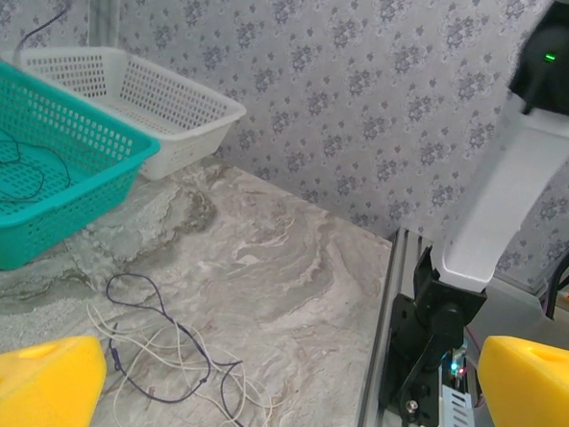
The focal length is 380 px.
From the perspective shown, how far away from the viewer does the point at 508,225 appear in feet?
1.19

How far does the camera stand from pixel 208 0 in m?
0.70

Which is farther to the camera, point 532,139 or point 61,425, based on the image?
point 532,139

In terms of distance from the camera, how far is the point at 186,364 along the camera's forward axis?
1.294 ft

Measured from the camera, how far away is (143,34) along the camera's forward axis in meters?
0.78

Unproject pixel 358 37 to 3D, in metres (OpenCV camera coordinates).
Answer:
(0.128, -0.303, 0.645)

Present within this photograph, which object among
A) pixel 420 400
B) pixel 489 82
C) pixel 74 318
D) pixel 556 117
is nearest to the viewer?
pixel 556 117

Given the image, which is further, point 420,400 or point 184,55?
point 184,55

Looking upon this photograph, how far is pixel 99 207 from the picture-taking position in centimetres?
49.9

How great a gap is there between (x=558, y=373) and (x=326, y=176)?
71.9 cm

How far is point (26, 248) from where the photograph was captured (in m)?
0.40

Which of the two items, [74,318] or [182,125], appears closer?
[74,318]

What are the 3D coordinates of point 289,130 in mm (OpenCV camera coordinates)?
(10, -168, 763)

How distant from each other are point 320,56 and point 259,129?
0.628 ft

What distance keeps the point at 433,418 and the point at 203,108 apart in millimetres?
654

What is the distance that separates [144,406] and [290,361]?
164 millimetres

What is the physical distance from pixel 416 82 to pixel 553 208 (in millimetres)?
319

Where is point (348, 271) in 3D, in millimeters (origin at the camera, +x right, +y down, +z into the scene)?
(102, 93, 601)

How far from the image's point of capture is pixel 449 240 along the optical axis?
403 mm

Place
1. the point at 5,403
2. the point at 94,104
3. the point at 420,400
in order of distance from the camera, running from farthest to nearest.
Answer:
the point at 94,104, the point at 420,400, the point at 5,403

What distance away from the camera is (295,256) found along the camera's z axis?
23.30 inches

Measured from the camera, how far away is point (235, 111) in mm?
739

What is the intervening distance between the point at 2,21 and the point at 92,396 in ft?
2.46
